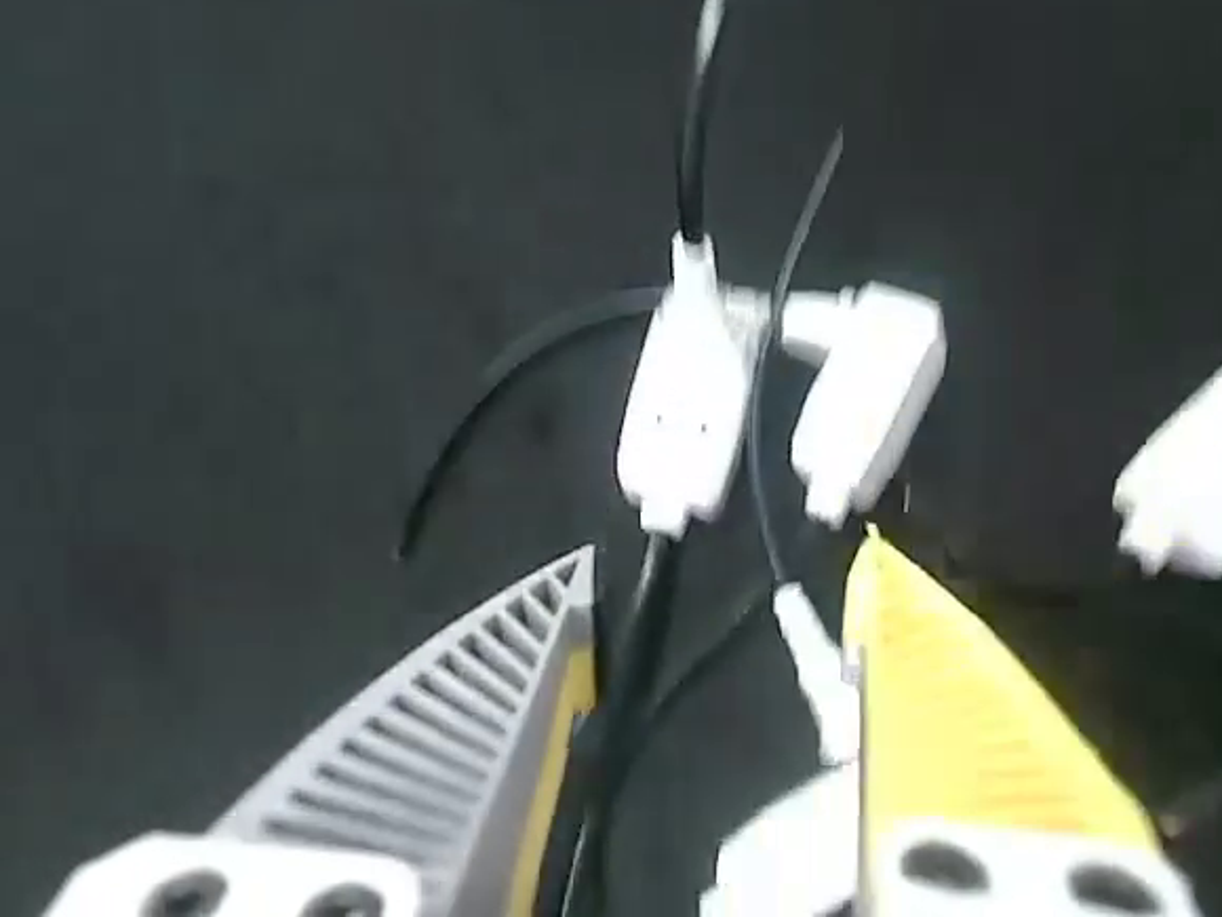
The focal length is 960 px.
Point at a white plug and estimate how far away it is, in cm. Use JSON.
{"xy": [877, 338], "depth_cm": 23.0}
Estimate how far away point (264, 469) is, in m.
0.272
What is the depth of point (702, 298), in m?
0.232
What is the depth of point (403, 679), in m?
0.097
